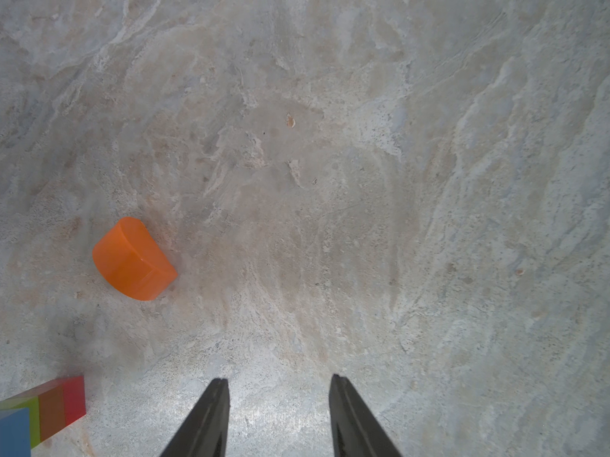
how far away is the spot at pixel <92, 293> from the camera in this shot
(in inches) Approx. 8 in.
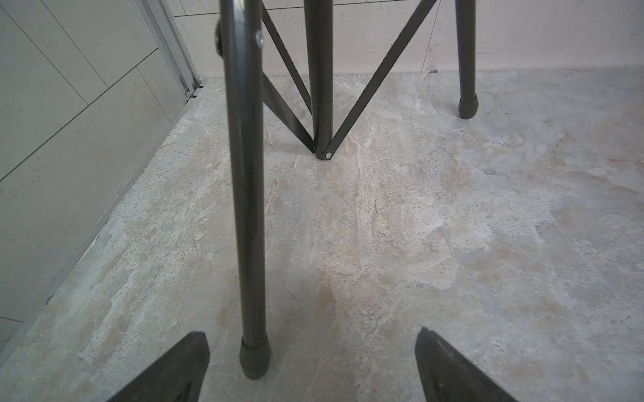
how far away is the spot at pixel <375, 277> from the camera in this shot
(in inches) Approx. 7 in.
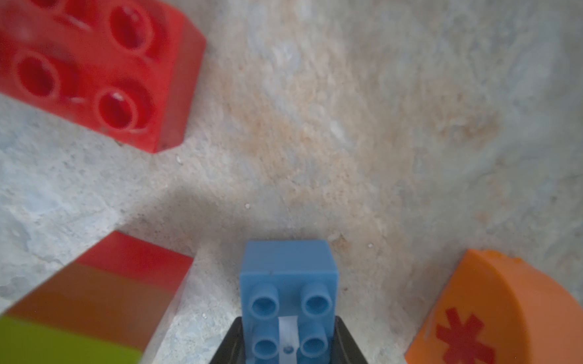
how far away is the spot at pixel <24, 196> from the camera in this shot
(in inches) Approx. 3 in.
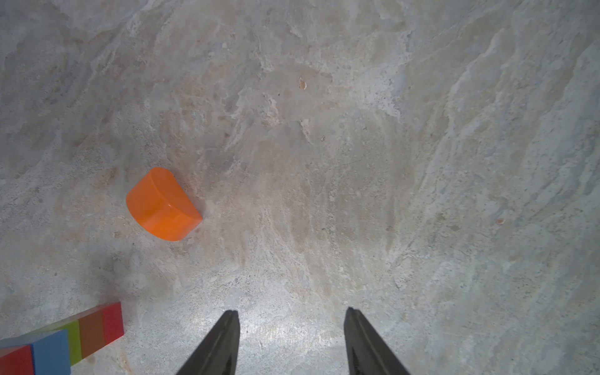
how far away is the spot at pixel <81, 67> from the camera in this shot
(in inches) Approx. 10 in.
